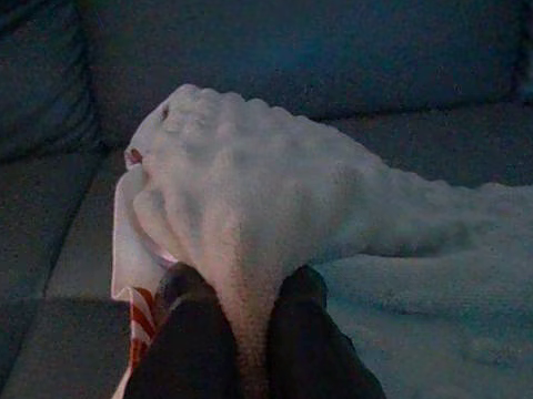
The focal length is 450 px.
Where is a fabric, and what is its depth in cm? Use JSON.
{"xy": [321, 57], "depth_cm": 52.3}
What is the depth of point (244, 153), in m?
0.118
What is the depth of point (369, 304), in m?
0.111
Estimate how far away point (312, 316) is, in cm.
6.9
